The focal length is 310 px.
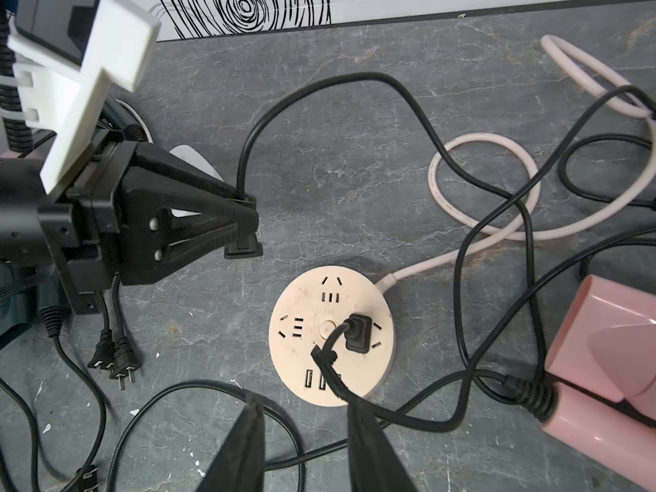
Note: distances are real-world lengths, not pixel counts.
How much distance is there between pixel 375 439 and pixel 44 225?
0.156 metres

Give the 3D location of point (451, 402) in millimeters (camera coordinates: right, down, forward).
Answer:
(96, 114, 253)

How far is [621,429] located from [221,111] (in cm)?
50.1

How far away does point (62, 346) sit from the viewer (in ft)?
1.164

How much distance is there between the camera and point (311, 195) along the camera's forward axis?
351 mm

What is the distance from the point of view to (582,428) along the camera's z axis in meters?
0.207

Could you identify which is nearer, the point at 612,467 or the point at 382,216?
the point at 612,467

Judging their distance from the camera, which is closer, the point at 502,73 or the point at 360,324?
the point at 360,324

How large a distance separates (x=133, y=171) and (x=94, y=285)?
5.9 centimetres

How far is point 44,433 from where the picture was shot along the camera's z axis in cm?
32.0

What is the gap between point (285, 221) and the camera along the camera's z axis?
13.64 inches

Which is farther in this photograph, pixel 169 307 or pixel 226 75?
pixel 226 75

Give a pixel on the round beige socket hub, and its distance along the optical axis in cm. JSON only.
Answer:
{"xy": [351, 291], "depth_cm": 27.2}

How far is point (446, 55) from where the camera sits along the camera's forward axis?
0.377m

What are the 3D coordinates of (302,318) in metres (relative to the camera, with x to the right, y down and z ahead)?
(-0.024, 0.059, 0.274)

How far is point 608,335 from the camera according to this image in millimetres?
207

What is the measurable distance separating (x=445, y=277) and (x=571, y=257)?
91mm

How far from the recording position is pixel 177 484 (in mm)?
273

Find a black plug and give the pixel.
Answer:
[241,246]
